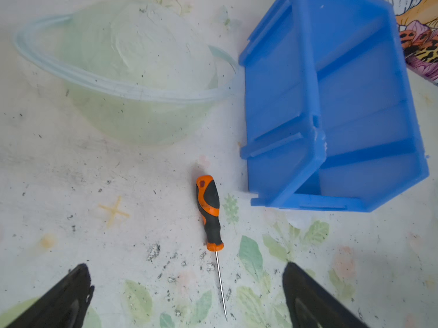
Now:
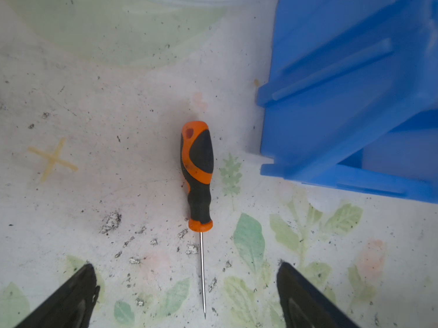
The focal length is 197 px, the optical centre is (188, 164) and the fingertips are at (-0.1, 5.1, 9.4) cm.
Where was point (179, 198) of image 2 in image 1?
[198, 229]
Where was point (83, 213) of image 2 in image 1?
[135, 246]
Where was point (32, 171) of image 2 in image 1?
[100, 221]
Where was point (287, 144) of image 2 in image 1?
[264, 183]
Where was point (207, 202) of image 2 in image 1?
[218, 228]
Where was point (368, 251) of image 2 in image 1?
[340, 256]
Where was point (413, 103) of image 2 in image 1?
[315, 162]
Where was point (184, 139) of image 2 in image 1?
[199, 188]
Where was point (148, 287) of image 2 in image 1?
[182, 300]
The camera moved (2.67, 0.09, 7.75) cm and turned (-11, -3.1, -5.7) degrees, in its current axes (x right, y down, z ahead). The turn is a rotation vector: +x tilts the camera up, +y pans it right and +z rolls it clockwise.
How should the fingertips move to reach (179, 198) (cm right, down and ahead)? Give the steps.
Same point in image 1: (198, 229)
Lens distortion: small
Without the rotation = (198, 229) rotated by (11, 3.1, 5.7) degrees = (204, 190)
Parallax in x = 204 - 179 = 25 px
Pixels from centre = 204 - 188 = 16 px
Depth = (focal length · move right - pixels from centre · move ahead) / parallax = (197 · 2.67 - 16 · 7.75) / 25 = (525.99 - 124) / 25 = 401.99 / 25 = 16.1 cm
Right of the camera ≈ -0.8 cm
Down from the camera ≈ 2.6 cm
From the fingertips = (right, down, depth) - fingertips = (-0.8, 2.6, 16.1) - (-0.1, 5.1, 9.4) = (-0.7, -2.5, 6.7) cm
Between the fingers? no
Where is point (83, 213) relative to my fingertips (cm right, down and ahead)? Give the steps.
Same point in image 1: (135, 246)
Lens distortion: small
Without the rotation = (135, 246) rotated by (11, 3.1, 5.7) degrees = (143, 199)
Parallax in x = 143 - 83 = 60 px
Pixels from centre = 143 - 188 = -45 px
Depth = (focal length · move right - pixels from centre · move ahead) / parallax = (197 · 2.67 - (-45) · 7.75) / 60 = (525.99 - (-348.75)) / 60 = 874.74 / 60 = 14.6 cm
Right of the camera ≈ -7.8 cm
Down from the camera ≈ 3.4 cm
From the fingertips = (right, down, depth) - fingertips = (-7.8, 3.4, 14.6) - (-0.1, 5.1, 9.4) = (-7.7, -1.7, 5.2) cm
Between the fingers? no
